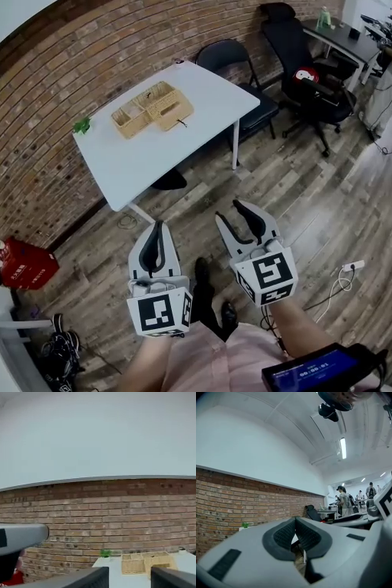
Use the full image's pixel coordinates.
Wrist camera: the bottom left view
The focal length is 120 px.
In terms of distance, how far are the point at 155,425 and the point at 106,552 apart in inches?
46.37

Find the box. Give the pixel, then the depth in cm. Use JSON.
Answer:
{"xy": [146, 562], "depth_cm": 52.2}

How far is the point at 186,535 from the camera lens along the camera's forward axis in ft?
2.621

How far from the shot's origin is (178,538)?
0.813 m

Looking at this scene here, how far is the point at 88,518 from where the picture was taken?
104.6 cm

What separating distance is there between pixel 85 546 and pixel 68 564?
25.1 cm

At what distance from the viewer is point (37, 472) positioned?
3.658 feet

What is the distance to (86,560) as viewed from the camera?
3.129 feet

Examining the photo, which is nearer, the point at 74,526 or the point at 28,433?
the point at 74,526

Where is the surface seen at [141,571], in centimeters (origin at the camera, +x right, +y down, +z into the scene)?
(22.3, 45.1, 53.0)

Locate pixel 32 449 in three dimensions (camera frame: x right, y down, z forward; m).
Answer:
(-0.667, -0.416, 1.198)

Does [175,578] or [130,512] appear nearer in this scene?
[175,578]

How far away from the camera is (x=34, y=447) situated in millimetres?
1198

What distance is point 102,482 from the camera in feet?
3.612

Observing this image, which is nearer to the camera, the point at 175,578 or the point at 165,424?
the point at 175,578

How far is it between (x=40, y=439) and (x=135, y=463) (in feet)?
3.238

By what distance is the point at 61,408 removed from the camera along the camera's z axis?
4.114 ft

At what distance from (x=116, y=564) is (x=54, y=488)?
35.09 inches
